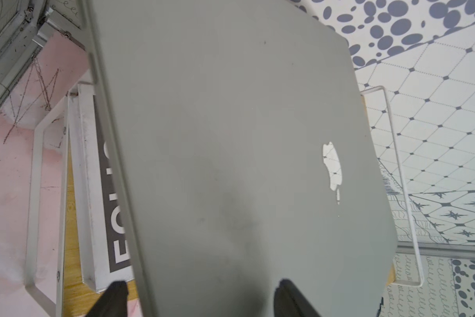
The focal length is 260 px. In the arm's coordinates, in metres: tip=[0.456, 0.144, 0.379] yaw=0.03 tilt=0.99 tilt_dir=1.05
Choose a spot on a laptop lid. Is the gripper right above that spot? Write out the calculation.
Laptop lid: pixel (217, 161)
Spot straight below the gripper: (201, 294)
Gap right in the picture: about -0.004 m
Gap up in the picture: about 0.043 m
Picture right, in the arm's axes = (cos(yaw), sin(yaw)) = (cos(0.03), sin(0.03)) = (1.000, 0.030)
Picture up, in the arm's axes = (-sin(yaw), cos(yaw)) = (-0.030, 1.000)
Move = gap right * picture right + gap up * picture up = -0.004 * (1.000, 0.030) + 0.043 * (-0.030, 1.000) = (-0.005, 0.043) m
Goal = tip + move = (0.456, 0.144) + (-0.005, 0.043) = (0.451, 0.187) m
Length of the move = sqrt((-0.005)^2 + 0.043^2) = 0.043 m
Lined up (within 0.02 m)? 0.043 >= 0.02, so no
